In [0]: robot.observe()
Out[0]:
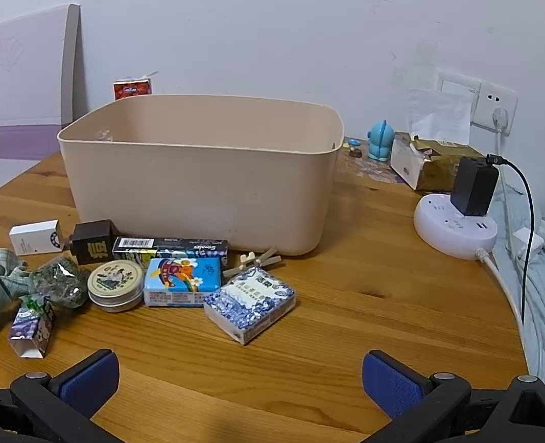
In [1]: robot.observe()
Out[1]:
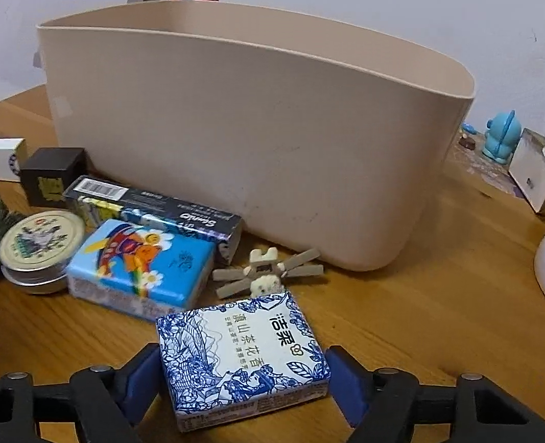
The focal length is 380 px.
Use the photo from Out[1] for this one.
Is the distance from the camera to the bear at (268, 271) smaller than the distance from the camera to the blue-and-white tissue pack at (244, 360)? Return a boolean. False
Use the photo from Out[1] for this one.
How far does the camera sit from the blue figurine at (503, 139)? 41.6 centimeters.
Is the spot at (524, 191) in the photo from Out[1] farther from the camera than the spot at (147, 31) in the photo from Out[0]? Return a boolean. False
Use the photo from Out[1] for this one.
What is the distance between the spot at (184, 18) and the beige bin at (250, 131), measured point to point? 25.6 centimeters.
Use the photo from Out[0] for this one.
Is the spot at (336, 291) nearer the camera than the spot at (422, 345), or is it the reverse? The spot at (422, 345).
